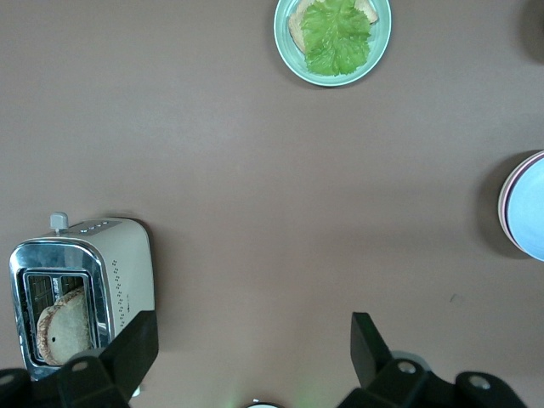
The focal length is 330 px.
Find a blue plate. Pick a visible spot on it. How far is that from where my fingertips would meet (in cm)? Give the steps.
Where the fingertips would meet: pixel (253, 332), depth ≈ 16.4 cm
Blue plate: pixel (525, 201), depth ≈ 58.8 cm
Forward = object depth - fingertip depth = 58.8 - 16.4 = 42.4 cm
Right of the fingertips ≈ 46.2 cm
Down from the fingertips ≈ -7.3 cm
Straight-line distance = √(forward² + right² + down²) = √(42.4² + 46.2² + (-7.3)²) = 63.1 cm
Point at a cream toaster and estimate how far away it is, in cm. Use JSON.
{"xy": [99, 258], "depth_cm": 49.4}
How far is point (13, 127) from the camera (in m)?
0.636
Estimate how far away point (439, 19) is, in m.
0.568
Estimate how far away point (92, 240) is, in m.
0.506
